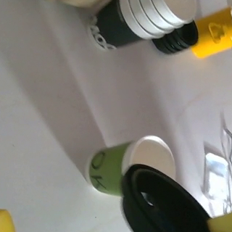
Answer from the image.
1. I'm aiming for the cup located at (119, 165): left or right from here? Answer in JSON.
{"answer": "left"}
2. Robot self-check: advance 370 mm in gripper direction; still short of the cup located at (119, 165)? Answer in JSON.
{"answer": false}
